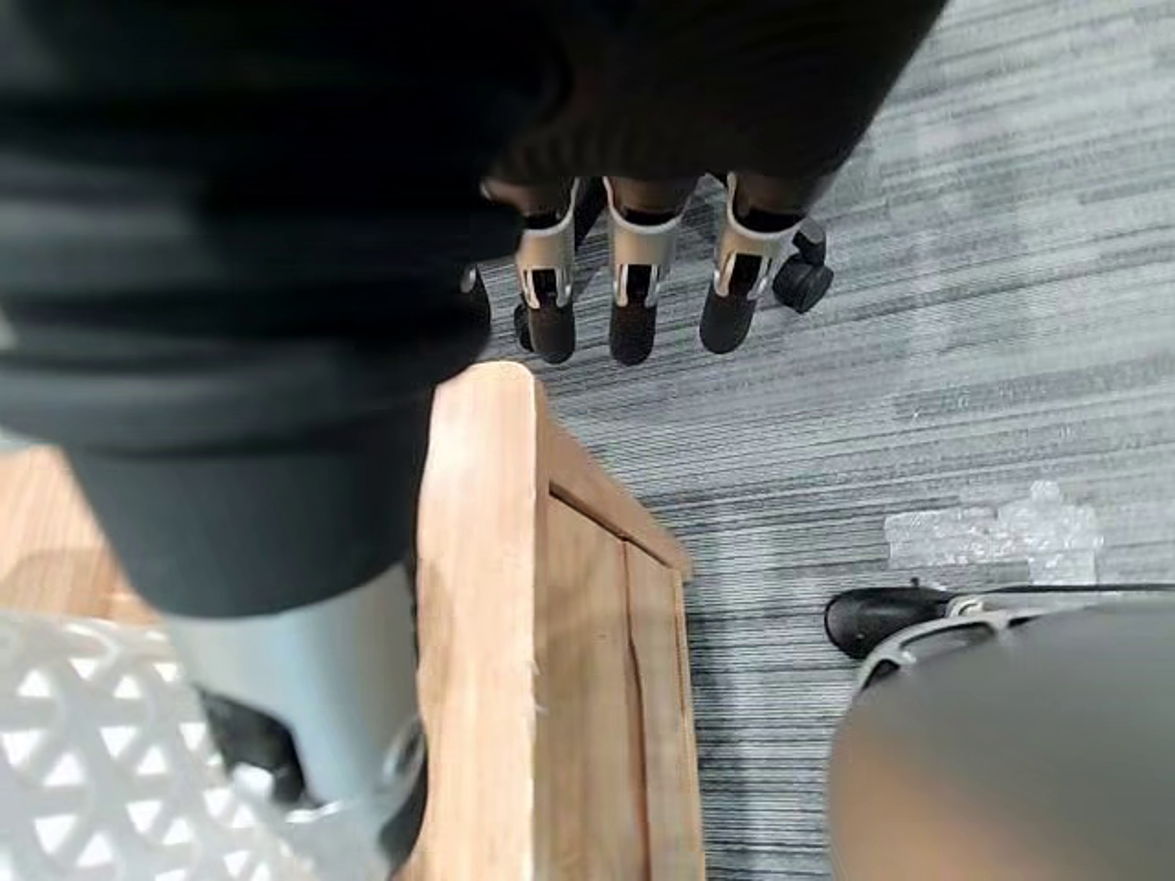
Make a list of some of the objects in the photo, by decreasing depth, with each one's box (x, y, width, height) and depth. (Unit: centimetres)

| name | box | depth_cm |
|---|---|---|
| clear plastic tape | [885, 481, 217, 103] | 54.1 |
| wooden table | [0, 363, 703, 518] | 22.4 |

